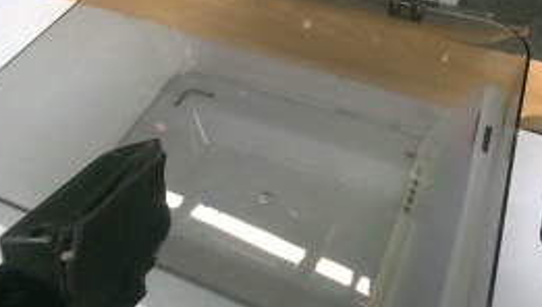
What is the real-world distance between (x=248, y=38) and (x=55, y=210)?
0.259m

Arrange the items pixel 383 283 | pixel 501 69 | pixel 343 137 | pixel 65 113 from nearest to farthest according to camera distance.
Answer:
pixel 501 69 < pixel 383 283 < pixel 65 113 < pixel 343 137

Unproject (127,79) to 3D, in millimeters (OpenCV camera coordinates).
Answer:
(-94, -49, 306)

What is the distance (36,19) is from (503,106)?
385 mm

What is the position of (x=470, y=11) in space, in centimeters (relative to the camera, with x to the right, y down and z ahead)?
(10.2, -7.3, 22.0)

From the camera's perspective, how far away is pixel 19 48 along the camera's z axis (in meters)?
0.386

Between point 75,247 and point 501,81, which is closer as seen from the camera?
point 75,247

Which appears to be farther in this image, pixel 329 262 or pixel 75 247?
pixel 329 262

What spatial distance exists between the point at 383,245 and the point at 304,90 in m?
0.130

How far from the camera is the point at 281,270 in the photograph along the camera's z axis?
0.253 m

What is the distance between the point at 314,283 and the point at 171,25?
0.662ft

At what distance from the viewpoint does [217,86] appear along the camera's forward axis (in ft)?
1.115

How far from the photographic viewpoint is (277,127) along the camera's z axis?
1.025 ft

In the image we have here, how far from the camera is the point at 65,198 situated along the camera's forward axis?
7.3 centimetres

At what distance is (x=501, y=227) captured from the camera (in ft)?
0.492

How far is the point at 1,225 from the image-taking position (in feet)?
0.944

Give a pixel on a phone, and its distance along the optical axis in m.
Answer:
[449, 193], 0.270 m

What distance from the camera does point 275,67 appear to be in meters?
0.345
